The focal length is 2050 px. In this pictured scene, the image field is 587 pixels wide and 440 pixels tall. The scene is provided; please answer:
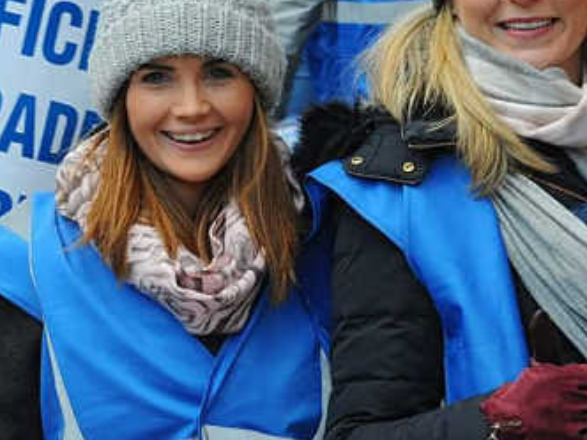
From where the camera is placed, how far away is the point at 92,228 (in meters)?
3.52

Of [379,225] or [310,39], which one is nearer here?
[379,225]

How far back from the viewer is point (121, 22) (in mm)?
3632

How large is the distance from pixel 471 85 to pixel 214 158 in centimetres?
46

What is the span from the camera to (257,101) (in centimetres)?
372

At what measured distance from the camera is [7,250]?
355cm

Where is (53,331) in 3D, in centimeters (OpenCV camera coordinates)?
(-41, 19, 347)

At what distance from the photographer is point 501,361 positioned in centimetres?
333

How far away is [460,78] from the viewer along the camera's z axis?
355 centimetres

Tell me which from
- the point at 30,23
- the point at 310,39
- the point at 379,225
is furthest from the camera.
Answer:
the point at 310,39

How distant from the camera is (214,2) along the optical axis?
3605mm

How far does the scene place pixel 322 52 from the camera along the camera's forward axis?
7.21 meters

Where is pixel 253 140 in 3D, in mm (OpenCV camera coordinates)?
(-71, -143, 3672)

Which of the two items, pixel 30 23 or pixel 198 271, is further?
pixel 30 23

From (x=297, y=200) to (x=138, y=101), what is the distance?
33 cm

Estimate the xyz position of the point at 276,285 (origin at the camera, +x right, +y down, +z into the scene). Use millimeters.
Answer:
(-29, 112, 3510)

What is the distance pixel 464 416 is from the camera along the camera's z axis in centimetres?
320

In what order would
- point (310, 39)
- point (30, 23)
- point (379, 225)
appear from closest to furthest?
point (379, 225)
point (30, 23)
point (310, 39)

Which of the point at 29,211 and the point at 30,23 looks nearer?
the point at 29,211

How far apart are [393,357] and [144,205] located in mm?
559

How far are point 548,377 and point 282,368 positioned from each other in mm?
563

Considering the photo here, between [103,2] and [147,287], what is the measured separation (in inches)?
23.2

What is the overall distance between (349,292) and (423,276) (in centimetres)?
13
